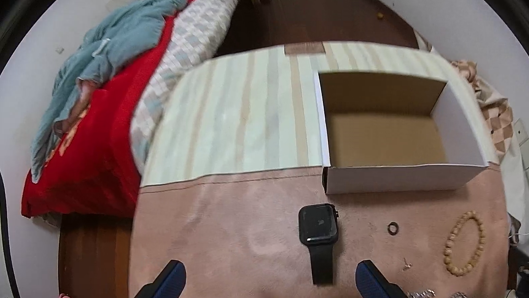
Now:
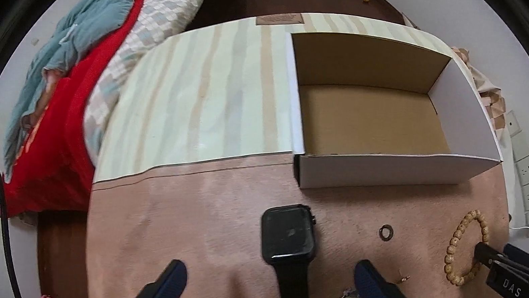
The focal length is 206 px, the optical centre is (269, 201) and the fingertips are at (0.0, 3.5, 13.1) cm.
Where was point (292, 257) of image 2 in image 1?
[322, 239]
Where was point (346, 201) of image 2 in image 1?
[361, 203]
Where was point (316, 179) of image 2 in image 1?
[338, 187]
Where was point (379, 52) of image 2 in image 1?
[390, 83]
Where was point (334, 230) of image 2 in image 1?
[352, 226]
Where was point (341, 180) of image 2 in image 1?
[357, 187]
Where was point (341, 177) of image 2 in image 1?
[356, 185]
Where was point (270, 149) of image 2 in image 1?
[303, 164]
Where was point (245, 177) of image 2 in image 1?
[283, 185]
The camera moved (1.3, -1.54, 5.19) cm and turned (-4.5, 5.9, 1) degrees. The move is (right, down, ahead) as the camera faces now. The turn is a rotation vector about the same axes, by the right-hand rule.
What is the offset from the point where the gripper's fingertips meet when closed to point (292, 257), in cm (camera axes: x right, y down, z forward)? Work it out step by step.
Match in image 1: (322, 239)
Lens distortion: small
With the camera's turn undone = (322, 239) rotated by (4.5, -5.9, -1) degrees = (300, 221)
Shift in y = 221 - 257 = -36 px
Pixels from centre = 221 - 201 = 20 px
Depth = (focal length * move down - pixels from centre * move ahead) / shift = (206 * (-1.54) - 20 * 5.19) / (-36) = (-317.24 - 103.8) / (-36) = -421.04 / (-36) = 11.7 cm
Right of the camera = (x - centre x) * depth / focal length = (292 - 269) * 11.7 / 206 = 1.3 cm
Down from the camera = (y - centre y) * depth / focal length = (257 - 201) * 11.7 / 206 = 3.2 cm
Offset = (right, down, depth) - fingertips = (1.3, 3.2, 11.7) - (0.0, 3.5, 13.1) = (1.3, -0.3, -1.4) cm
Between the fingers? yes
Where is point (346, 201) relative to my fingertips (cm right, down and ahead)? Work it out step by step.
Match in image 1: (361, 203)
Lens distortion: small
With the camera's turn undone = (361, 203) rotated by (4.5, -5.9, -1) degrees = (337, 186)
Shift in y = 186 - 201 = -15 px
Pixels from centre = 186 - 201 = -15 px
Depth = (focal length * move down - pixels from centre * move ahead) / shift = (206 * (-1.54) - (-15) * 5.19) / (-15) = (-317.24 - (-77.85)) / (-15) = -239.39 / (-15) = 16.0 cm
Right of the camera ≈ 6.2 cm
Down from the camera ≈ 0.0 cm
Offset = (right, down, depth) - fingertips = (6.2, 0.0, 16.0) - (0.0, 3.5, 13.1) = (6.2, -3.5, 2.9) cm
Between the fingers? no
